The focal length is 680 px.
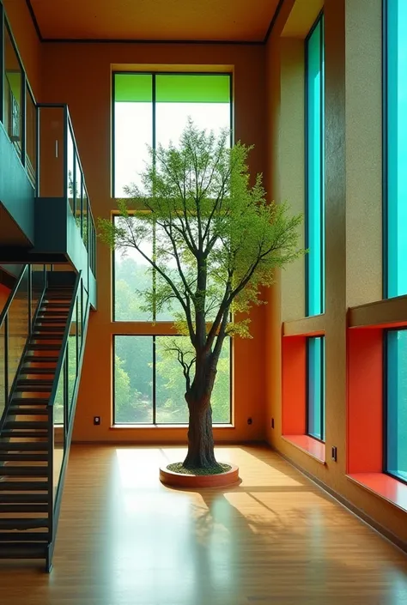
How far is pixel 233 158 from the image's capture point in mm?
9953

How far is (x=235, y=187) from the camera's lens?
10.0 meters

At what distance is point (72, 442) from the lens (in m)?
13.1

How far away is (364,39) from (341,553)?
19.2 feet

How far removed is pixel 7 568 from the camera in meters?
5.80

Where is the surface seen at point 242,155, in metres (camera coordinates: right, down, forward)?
(0.58, -2.18, 10.12)

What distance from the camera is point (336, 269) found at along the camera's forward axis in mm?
8469

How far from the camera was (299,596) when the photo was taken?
5152 mm

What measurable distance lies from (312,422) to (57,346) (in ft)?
15.2

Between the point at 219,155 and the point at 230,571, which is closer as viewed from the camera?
the point at 230,571

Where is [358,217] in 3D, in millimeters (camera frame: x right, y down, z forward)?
(1832, -1005, 8047)

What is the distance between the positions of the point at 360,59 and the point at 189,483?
19.2ft

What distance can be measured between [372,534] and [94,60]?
1059 centimetres

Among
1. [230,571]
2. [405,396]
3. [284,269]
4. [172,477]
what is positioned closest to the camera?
[230,571]

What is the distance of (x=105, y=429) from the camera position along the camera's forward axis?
13.2 metres

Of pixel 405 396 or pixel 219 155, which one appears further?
pixel 219 155

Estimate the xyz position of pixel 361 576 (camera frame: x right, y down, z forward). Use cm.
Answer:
(131, 226, 561)

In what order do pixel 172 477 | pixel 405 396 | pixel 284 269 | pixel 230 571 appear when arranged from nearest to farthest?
pixel 230 571, pixel 405 396, pixel 172 477, pixel 284 269

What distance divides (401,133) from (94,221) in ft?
22.0

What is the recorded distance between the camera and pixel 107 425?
1318 centimetres

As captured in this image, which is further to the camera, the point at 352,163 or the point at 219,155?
the point at 219,155

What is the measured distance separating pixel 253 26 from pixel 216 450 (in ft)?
26.4

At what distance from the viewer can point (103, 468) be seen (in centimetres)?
1052
